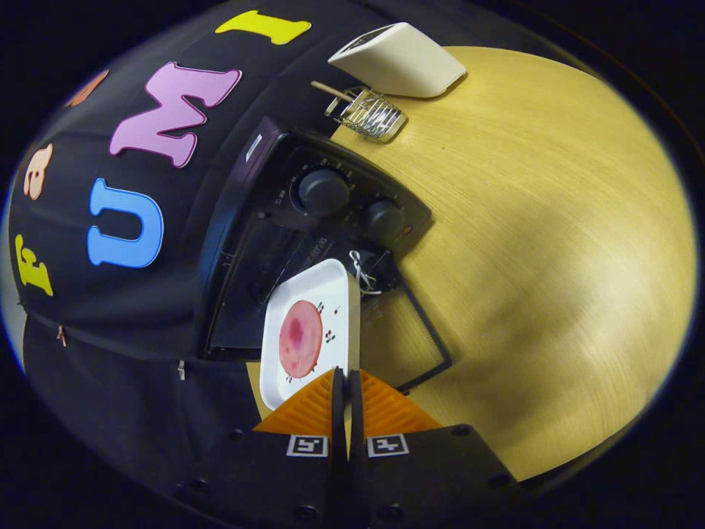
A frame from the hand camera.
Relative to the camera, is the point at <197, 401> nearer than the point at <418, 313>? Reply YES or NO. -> NO
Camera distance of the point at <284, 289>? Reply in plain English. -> 0.233 m.
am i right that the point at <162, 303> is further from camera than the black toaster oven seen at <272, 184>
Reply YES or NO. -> YES
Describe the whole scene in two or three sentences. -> A black toaster oven with two knobs sits on a light wooden table, with its door open and a white tray holding a round pinkish item in front of it. Behind it are a white box-like object and a small wire container with a stick in it. Colorful letters are attached to a black cloth alongside the table, and a gripper with orange and black fingers reaches in from the bottom.
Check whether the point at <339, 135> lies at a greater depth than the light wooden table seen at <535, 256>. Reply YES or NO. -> YES
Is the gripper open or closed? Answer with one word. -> Closed
